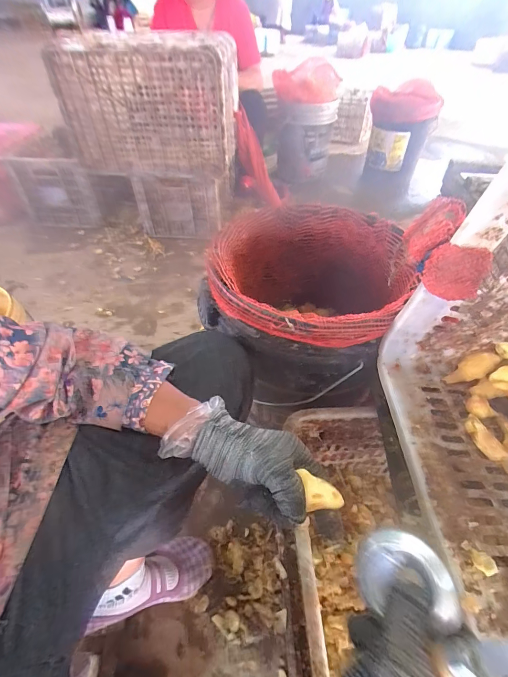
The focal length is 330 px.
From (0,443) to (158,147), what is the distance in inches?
42.65

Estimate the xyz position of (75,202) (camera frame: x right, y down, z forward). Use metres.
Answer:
(-0.761, -0.580, 1.401)

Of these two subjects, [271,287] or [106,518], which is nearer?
[106,518]

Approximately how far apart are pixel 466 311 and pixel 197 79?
988 mm

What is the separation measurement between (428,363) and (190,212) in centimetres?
117.0

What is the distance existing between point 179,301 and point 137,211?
54.4cm

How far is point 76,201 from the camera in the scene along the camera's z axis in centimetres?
138.7

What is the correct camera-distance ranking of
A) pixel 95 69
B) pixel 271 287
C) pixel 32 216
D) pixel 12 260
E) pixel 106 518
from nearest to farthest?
pixel 106 518, pixel 271 287, pixel 95 69, pixel 12 260, pixel 32 216

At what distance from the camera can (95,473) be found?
1.105ft

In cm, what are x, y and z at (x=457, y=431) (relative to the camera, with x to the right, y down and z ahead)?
(23.3, 10.6, 37.5)

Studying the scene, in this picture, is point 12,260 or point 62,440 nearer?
point 62,440

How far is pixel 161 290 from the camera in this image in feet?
3.869

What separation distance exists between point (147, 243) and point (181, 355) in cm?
106.6

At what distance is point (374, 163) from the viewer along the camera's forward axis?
1.756 m

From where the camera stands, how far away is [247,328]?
1.514 ft

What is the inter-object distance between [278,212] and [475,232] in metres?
0.383

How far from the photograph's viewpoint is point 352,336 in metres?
0.417

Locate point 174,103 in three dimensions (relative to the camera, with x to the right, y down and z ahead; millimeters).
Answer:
(-242, -718, 1005)

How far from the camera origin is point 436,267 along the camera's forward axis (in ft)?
1.131

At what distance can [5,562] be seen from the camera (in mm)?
252

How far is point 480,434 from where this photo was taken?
0.360 m

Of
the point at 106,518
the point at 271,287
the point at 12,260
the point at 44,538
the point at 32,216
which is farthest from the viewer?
the point at 32,216
